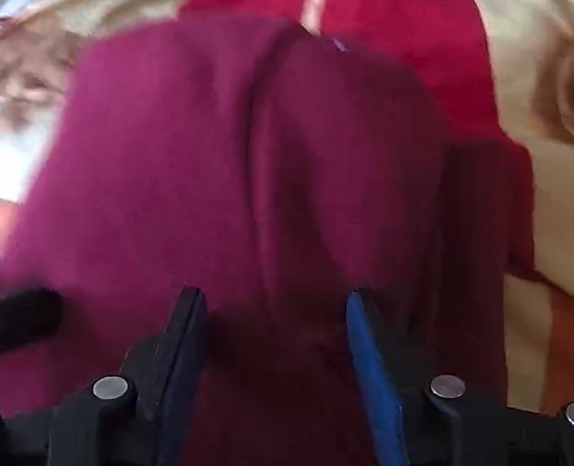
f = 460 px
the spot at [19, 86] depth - 368 millimetres.
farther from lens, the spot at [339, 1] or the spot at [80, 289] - The spot at [339, 1].
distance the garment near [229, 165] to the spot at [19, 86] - 346 millimetres.
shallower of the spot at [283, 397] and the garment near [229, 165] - The spot at [283, 397].
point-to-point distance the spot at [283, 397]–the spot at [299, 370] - 9 millimetres.
